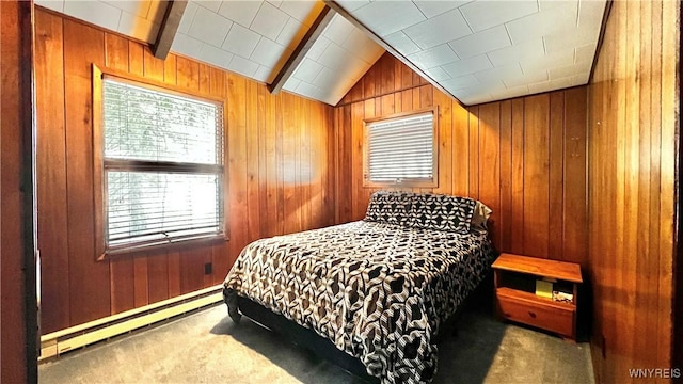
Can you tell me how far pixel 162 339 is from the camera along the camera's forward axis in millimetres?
2074

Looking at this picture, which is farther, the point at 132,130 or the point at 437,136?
the point at 437,136

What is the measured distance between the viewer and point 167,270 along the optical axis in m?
2.49

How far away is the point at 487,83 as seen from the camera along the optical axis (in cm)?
235

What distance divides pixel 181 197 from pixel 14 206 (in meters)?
2.43

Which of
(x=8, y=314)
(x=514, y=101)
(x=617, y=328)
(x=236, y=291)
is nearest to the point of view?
(x=8, y=314)

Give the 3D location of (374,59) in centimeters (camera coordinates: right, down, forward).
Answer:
(42, -171, 364)

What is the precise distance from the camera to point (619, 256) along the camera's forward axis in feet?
3.62

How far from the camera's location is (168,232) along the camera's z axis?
2521 millimetres

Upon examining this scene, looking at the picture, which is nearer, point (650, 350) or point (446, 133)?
point (650, 350)

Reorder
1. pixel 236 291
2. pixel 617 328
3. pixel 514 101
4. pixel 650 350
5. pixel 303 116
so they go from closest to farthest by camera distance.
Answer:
pixel 650 350, pixel 617 328, pixel 236 291, pixel 514 101, pixel 303 116

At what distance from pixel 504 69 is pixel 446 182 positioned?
4.34 feet

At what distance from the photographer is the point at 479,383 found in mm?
1590

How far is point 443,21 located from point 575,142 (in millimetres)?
1777

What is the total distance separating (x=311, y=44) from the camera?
9.46ft

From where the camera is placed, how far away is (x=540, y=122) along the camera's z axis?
258cm

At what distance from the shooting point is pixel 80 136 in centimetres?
206

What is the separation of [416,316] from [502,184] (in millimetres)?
1963

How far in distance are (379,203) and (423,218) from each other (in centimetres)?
58

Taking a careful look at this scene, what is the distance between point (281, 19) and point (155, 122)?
1.47 metres

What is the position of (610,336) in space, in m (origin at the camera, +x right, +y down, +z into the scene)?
(1.17, 0.63, 1.22)

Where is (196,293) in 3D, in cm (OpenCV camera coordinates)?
(-135, 95, 264)
